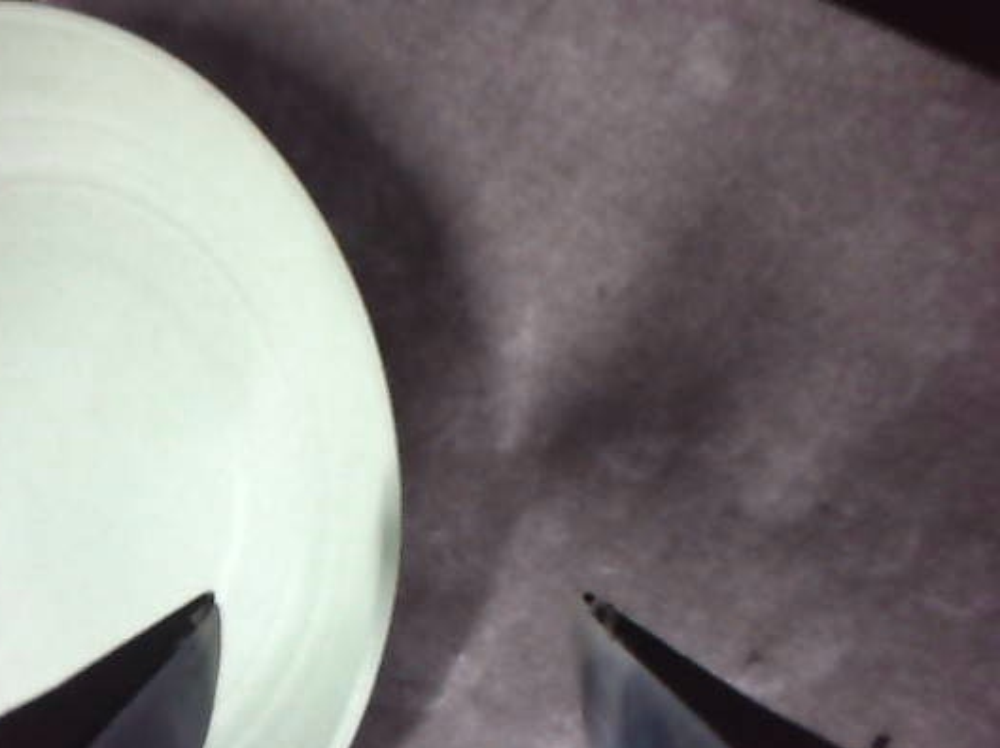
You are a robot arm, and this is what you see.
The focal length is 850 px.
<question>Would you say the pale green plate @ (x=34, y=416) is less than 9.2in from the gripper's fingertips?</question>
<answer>Yep</answer>
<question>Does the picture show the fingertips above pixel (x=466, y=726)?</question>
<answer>Yep</answer>
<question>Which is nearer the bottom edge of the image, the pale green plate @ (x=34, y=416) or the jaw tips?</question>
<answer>The jaw tips</answer>
